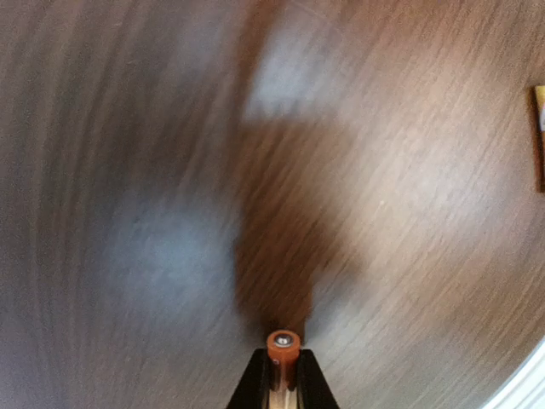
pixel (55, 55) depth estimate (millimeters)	71
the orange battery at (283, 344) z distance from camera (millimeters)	83
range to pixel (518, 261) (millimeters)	90
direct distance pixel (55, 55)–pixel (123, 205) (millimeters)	63
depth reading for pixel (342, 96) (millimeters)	76
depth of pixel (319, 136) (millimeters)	79
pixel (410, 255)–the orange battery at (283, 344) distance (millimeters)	51
